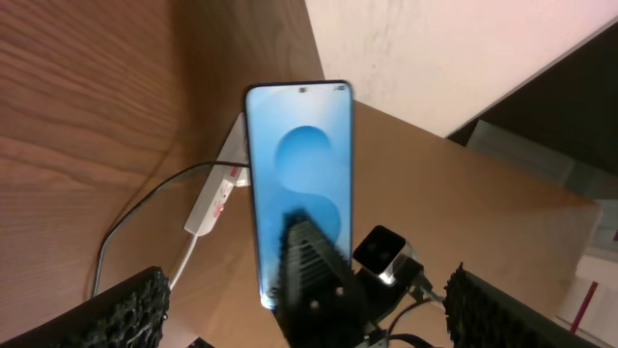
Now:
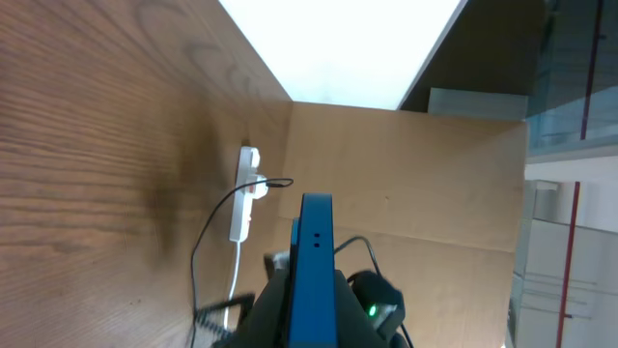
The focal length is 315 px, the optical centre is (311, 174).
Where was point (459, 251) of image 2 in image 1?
hidden
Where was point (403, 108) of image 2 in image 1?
[450, 138]
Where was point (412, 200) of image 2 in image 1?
[428, 250]
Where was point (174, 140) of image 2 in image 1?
[112, 43]
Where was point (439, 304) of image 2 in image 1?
out of view
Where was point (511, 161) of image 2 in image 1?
[565, 246]
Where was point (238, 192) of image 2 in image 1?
[215, 169]
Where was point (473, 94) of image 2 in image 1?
[543, 150]
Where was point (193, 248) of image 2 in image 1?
[111, 228]
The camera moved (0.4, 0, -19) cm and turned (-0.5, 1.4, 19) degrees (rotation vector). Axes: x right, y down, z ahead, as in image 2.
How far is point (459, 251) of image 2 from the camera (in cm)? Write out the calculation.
Match in image 1: hidden, so can't triangulate
Estimated depth ~ 97.9 cm
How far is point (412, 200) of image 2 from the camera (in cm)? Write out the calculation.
Match in image 1: (428, 250)
Lens distortion: small
Without the rotation = (428, 250) rotated by (0.5, -1.4, -19) degrees = (437, 206)
Disparity in x = 437 - 412 = 25 px
Pixels from centre = 437 - 311 = 126 px
Depth = (focal length * move right - pixels from centre * move ahead) / disparity = (315 * 0.4 - 126 * (-19)) / 25 = (126 - (-2394)) / 25 = 2520 / 25 = 100.8 cm
